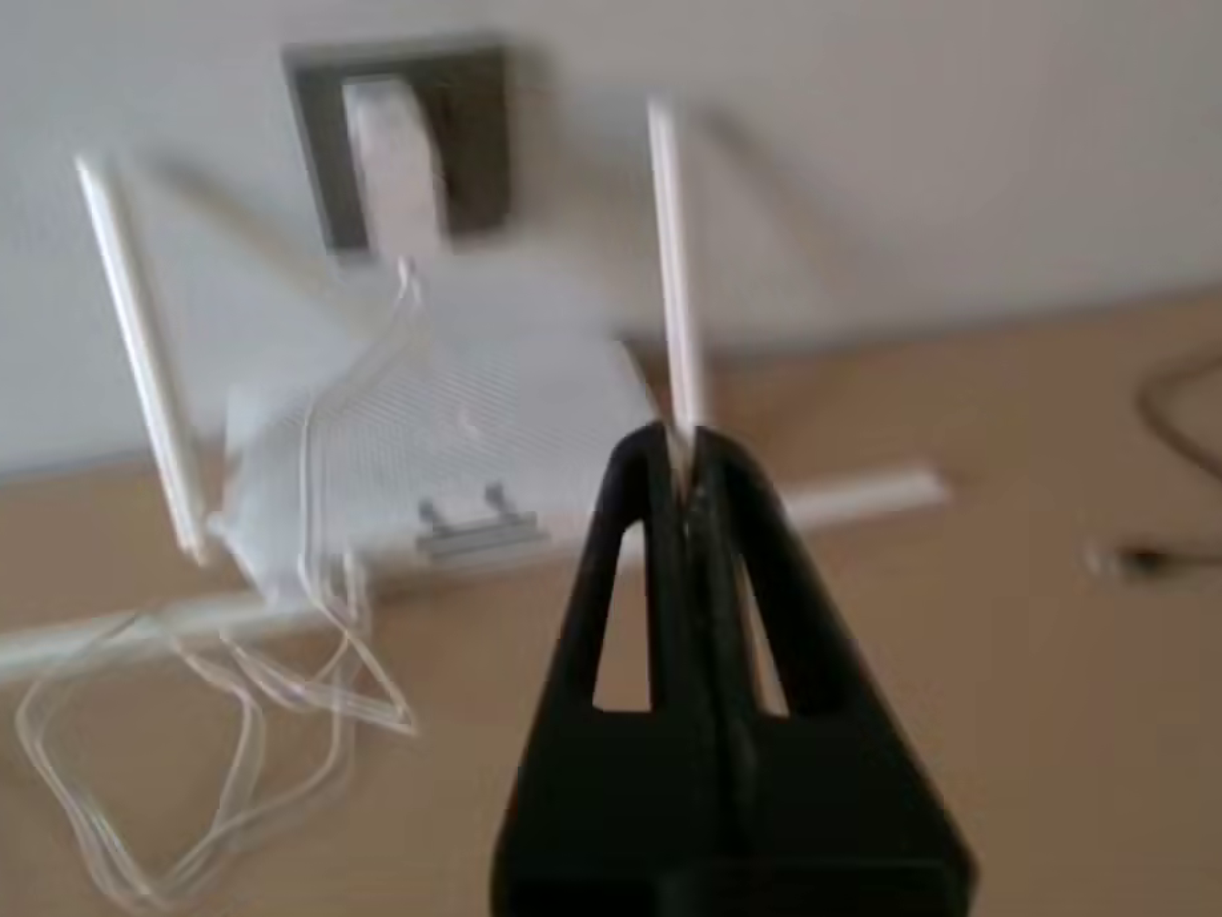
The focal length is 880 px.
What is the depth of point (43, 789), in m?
0.35
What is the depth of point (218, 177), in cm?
36.0
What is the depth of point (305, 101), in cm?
35.0
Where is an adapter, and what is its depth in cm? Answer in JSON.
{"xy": [397, 175], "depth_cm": 35.8}
